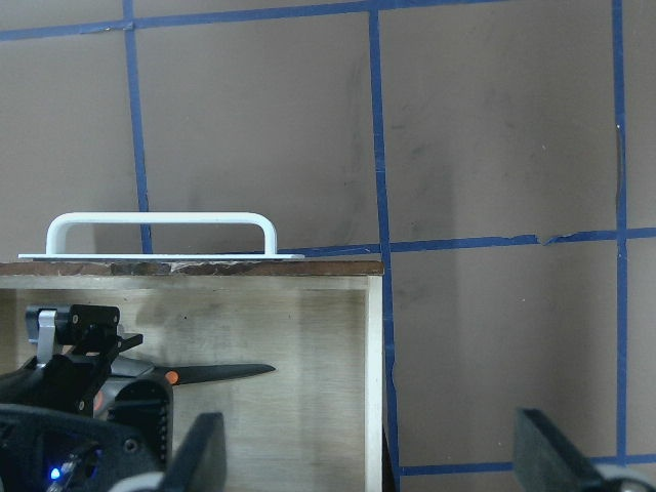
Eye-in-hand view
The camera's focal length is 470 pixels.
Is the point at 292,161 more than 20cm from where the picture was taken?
Yes.

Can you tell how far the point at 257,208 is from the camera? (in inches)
Approximately 19in.

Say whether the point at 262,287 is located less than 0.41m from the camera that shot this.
Yes.

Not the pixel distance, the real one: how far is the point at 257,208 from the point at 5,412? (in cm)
Approximately 31cm.

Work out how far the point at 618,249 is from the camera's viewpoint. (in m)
Approximately 0.48m.

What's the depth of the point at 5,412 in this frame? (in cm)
Approximately 21cm.

